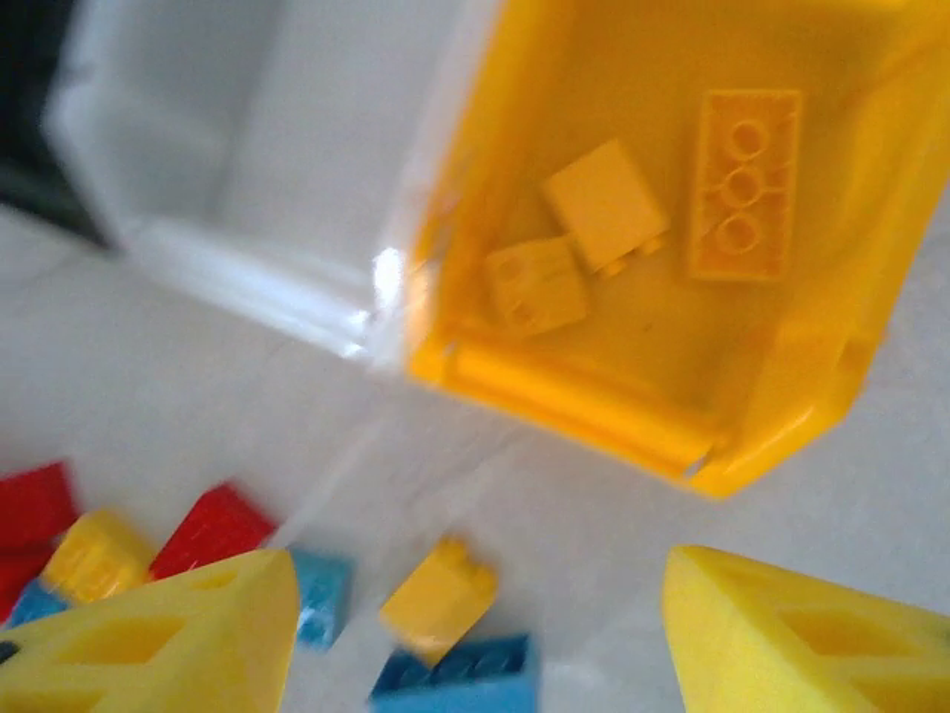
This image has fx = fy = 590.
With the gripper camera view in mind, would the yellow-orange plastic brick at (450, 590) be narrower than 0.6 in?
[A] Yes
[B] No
[B] No

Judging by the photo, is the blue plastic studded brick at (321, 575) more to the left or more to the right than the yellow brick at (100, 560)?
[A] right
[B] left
[A] right

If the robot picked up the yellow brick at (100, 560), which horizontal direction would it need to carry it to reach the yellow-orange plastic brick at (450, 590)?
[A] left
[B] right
[B] right

